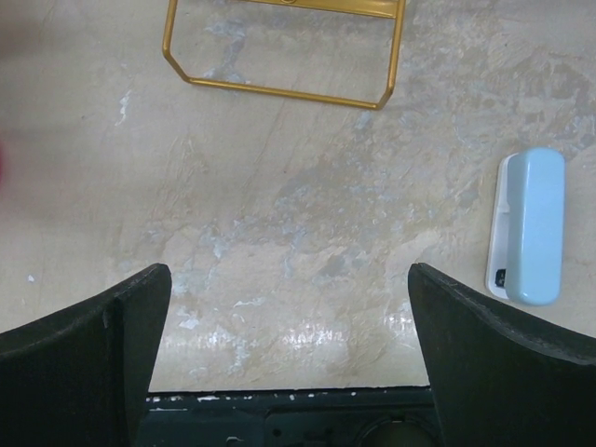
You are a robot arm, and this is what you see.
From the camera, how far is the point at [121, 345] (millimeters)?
105mm
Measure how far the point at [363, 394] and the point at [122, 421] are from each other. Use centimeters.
23.9cm
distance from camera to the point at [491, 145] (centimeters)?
30.3cm
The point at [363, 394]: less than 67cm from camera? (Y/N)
Y
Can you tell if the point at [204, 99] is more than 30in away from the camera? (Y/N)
N
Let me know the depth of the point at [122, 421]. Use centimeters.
10.6cm
